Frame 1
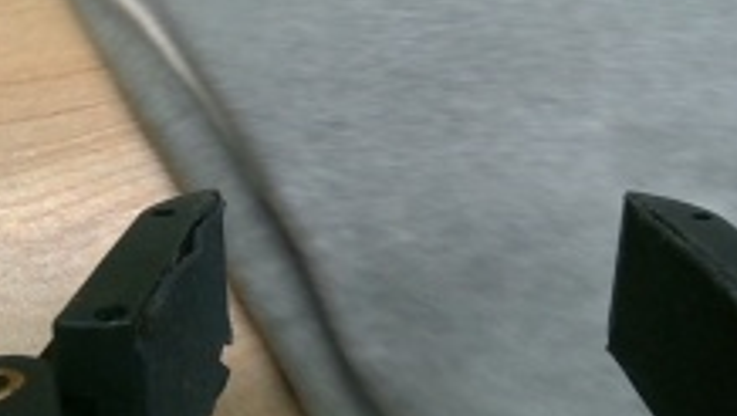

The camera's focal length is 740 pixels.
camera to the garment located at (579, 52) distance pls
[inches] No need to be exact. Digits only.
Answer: 7
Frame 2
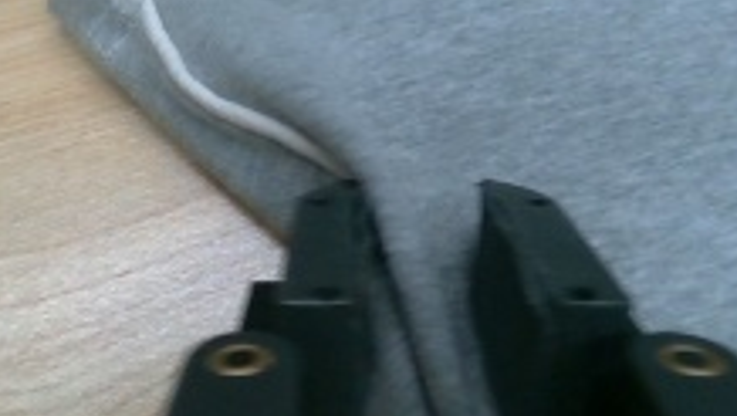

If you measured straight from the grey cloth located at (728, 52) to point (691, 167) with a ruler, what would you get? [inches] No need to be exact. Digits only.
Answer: 1
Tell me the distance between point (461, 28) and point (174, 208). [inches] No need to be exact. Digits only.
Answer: 2
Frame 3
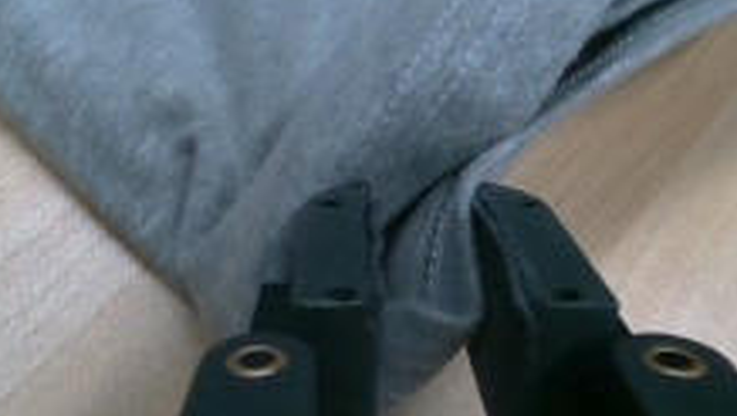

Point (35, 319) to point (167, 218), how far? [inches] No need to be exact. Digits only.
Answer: 1
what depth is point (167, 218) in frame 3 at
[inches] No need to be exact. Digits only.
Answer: 4
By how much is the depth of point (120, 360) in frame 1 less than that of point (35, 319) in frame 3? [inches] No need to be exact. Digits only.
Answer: 2
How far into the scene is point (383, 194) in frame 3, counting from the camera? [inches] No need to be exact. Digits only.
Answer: 4
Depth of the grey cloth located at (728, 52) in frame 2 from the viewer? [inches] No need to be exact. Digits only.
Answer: 5
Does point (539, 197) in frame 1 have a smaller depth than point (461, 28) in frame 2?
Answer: No
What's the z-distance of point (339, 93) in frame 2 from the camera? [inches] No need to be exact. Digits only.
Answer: 4
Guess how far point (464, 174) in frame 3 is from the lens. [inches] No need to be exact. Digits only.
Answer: 4
